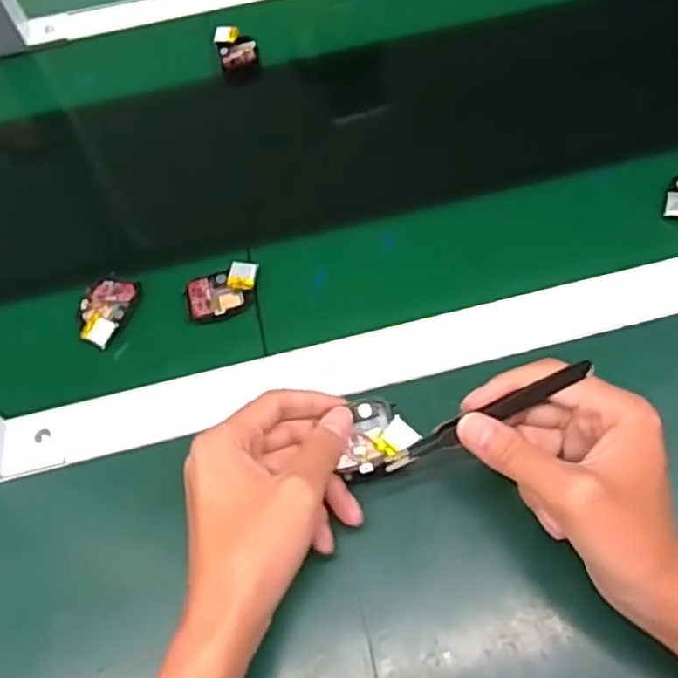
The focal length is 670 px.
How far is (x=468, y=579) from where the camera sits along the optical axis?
0.406 m

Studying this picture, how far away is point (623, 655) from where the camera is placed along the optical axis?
0.382m

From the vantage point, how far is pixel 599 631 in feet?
1.271

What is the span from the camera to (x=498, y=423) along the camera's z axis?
0.354 metres

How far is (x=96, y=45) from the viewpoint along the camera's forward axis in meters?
0.674

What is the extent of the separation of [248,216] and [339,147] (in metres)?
0.197

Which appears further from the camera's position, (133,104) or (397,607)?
(133,104)

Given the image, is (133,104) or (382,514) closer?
(382,514)

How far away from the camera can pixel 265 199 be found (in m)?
1.099

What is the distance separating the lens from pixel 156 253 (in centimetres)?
101.5

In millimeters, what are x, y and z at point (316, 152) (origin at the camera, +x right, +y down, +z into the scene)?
(-39, -318, 1106)

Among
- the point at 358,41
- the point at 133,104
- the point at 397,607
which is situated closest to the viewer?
the point at 397,607

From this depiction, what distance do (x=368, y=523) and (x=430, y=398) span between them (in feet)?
0.285

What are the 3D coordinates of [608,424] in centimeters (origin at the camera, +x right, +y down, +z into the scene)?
(13.5, 4.1, 34.7)

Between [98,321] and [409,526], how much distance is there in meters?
0.254

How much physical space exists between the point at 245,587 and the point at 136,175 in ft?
2.509

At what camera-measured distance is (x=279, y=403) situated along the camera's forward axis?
0.394 metres

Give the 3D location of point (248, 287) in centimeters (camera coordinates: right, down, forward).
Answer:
(-6.7, -4.0, 49.5)

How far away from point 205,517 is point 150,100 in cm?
74.5

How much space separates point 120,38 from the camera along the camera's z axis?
0.679 meters

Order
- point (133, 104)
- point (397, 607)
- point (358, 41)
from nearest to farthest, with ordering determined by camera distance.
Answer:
1. point (397, 607)
2. point (358, 41)
3. point (133, 104)

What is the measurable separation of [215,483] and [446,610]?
15.2 centimetres
